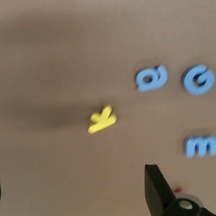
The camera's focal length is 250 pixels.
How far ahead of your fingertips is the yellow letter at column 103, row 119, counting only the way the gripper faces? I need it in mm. around 121 mm
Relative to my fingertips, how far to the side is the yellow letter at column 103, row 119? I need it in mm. 29 mm right
